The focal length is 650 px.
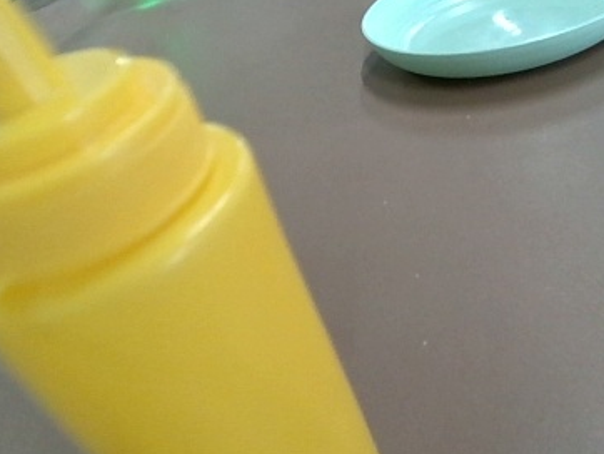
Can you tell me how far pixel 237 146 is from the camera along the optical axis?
0.321 feet

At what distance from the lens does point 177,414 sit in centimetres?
9.6

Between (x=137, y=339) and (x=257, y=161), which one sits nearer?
(x=137, y=339)

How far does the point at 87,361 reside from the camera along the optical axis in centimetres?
8.8

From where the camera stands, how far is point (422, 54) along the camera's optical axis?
39.6 cm

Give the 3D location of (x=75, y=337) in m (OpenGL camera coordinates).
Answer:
(-0.029, -0.014, -0.086)

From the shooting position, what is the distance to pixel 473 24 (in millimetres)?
463

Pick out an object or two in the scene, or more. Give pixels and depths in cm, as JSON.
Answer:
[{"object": "yellow bottle", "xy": [184, 374], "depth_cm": 9.2}, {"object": "mint plate", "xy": [518, 7], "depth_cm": 46.1}]

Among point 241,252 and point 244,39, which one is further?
point 244,39

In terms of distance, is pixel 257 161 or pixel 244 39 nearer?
pixel 257 161

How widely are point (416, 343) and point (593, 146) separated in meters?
0.15

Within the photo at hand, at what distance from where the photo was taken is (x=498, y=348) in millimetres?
226

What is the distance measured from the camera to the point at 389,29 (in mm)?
479

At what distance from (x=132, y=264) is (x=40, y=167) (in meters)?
0.01

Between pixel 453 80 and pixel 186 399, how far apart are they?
0.36 m

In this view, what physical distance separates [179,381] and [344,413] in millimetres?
40

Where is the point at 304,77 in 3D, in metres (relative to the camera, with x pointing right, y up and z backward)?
(0.003, 0.110, -0.493)

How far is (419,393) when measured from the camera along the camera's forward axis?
221 millimetres
